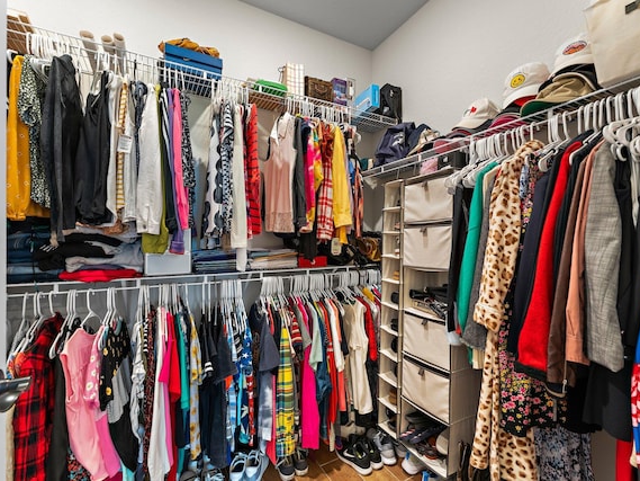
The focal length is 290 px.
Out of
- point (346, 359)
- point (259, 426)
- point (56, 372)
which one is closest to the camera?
point (56, 372)

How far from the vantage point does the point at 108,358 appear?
124 centimetres

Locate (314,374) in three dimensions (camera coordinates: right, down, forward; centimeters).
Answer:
(-4, 79, 170)

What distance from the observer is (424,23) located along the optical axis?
2.11m

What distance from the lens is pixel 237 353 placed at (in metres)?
1.52

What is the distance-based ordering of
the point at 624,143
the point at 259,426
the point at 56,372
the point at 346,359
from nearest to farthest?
the point at 624,143 → the point at 56,372 → the point at 259,426 → the point at 346,359

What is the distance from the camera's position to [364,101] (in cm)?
216

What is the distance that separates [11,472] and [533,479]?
6.41 ft

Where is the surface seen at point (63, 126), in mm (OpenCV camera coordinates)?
(-1068, -472, 1156)

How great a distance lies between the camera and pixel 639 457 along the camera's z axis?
710mm

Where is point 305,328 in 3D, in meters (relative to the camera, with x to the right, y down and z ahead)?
(-0.09, 0.52, 1.69)

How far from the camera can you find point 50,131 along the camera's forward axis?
3.64 feet

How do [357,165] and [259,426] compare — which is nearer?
[259,426]

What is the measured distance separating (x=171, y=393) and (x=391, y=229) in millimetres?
1541

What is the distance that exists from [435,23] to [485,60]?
55 cm

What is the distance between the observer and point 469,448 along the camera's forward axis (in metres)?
1.40

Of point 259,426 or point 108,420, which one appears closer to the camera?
point 108,420

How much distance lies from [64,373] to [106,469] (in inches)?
18.8

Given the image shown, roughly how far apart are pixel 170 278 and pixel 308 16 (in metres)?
2.12

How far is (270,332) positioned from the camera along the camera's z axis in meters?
1.58

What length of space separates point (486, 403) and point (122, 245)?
1794 millimetres

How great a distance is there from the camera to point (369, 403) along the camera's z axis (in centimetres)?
183

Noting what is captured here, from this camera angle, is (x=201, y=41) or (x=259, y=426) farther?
(x=201, y=41)
